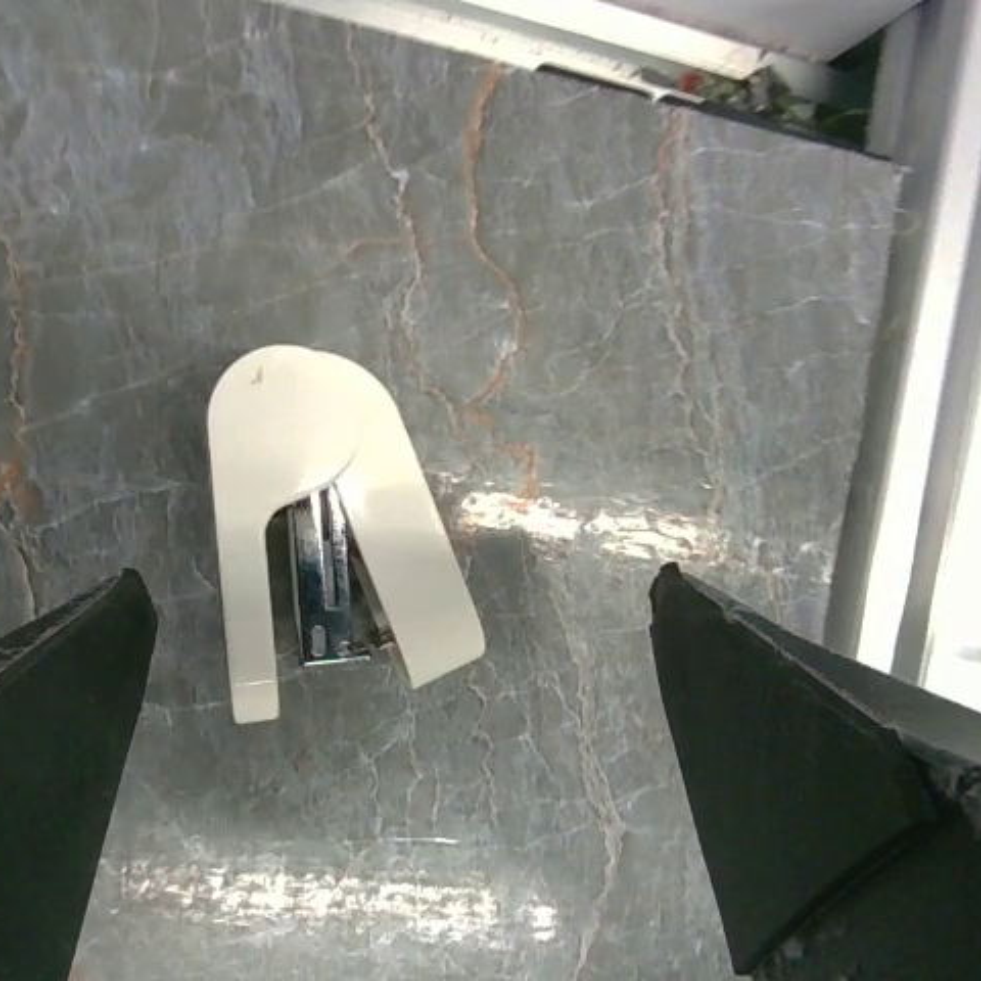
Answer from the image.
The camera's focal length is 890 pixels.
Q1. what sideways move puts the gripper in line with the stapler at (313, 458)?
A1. 1.4 cm left.

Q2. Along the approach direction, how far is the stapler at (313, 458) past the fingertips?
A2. Roughly 1.7 cm.

